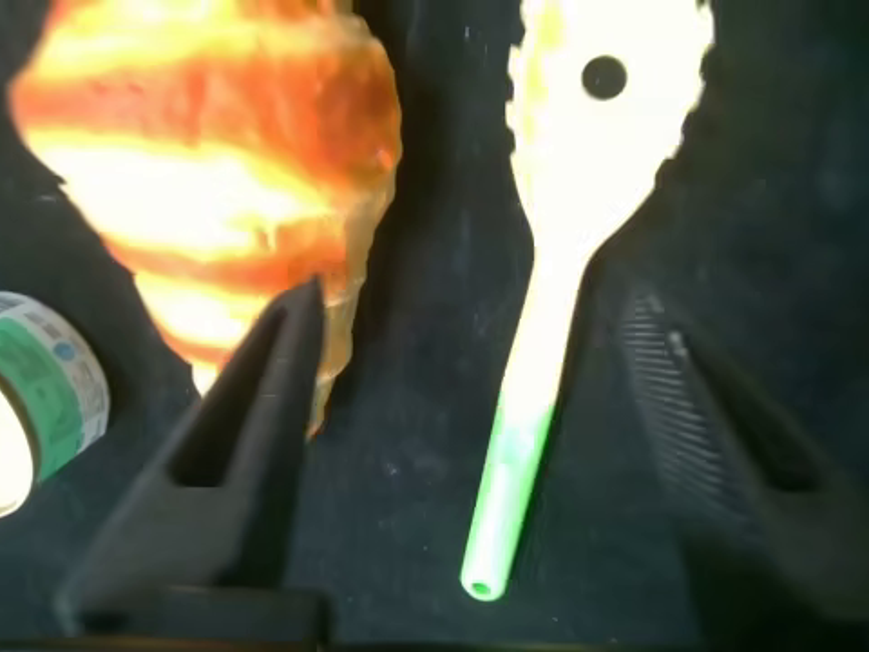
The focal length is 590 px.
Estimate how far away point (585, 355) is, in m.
0.150
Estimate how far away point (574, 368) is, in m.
0.152
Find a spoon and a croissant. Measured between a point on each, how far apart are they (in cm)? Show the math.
Spoon: pixel (607, 57), depth ~ 12.2 cm
Croissant: pixel (205, 109), depth ~ 10.7 cm
Difference in the image plane ~ 8.0 cm
Depth difference = 12.2 - 10.7 = 1.5 cm
Straight-line distance = sqrt(difference in the image plane**2 + depth difference**2) = sqrt(8.0**2 + 1.5**2) = 8.1 cm
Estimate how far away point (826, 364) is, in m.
0.137
